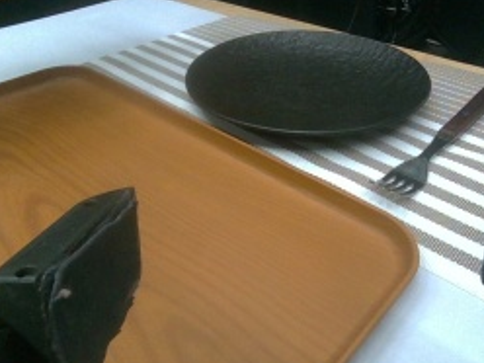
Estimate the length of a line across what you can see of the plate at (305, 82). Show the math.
Real span ≈ 20.4 cm
Edge pixels: (186, 83), (430, 83)
Span in the image = 430 - 186 = 244 px
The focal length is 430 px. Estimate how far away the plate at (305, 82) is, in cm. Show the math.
Depth = focal length × real span / span in the image = 430 × 20.4 / 244 = 36.0 cm
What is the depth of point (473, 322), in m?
0.199
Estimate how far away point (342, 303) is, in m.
0.206
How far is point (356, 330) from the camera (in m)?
0.194
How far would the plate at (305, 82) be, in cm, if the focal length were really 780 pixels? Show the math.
Depth = focal length × real span / span in the image = 780 × 20.4 / 244 = 65.2 cm
